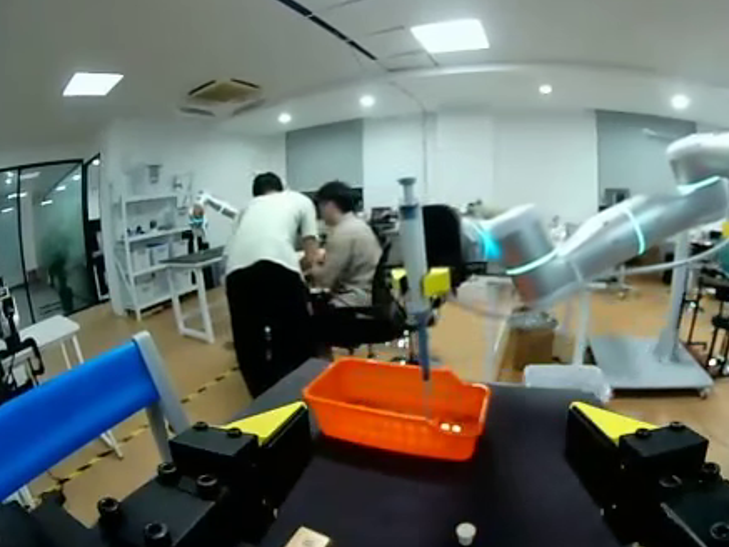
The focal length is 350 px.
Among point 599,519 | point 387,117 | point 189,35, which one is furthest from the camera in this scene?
point 387,117

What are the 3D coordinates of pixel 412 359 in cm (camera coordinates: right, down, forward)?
(32.3, 59.2, 236.9)

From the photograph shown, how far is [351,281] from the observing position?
1.931m

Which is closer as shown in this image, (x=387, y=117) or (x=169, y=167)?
(x=169, y=167)

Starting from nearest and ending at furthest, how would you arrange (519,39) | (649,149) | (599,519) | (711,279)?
(599,519), (711,279), (519,39), (649,149)

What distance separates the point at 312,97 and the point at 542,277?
433.5cm

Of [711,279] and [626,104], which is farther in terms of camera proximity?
[626,104]

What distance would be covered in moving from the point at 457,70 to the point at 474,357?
2.901 m

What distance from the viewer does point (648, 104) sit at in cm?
312.6

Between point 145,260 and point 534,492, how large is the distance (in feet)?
15.468

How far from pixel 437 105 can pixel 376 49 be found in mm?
2015

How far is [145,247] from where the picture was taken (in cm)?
404.0

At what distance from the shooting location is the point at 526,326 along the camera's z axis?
207.6 centimetres

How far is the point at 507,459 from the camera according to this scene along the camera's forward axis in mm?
461

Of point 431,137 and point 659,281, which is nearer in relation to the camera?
point 659,281

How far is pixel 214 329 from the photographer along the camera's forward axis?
10.992 ft

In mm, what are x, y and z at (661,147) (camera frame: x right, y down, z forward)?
(4216, -1932, 3573)

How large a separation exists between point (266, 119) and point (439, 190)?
2904 mm

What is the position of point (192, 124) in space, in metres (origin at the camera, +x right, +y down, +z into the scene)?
(-2.679, -2.185, 4.544)

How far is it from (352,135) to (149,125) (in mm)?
3333

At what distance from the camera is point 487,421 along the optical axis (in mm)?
570

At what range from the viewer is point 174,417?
0.341m

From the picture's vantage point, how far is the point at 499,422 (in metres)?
0.558
